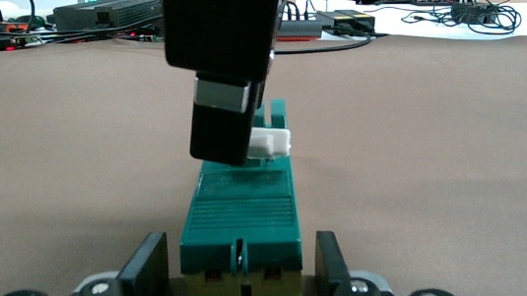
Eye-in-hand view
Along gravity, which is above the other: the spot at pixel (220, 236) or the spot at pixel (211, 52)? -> spot at pixel (211, 52)
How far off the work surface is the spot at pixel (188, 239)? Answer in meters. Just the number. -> 0.028
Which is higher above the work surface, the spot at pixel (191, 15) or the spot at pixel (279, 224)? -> spot at pixel (191, 15)
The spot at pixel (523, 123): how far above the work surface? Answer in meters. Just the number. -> 0.000
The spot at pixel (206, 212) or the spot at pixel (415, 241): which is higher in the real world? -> spot at pixel (206, 212)
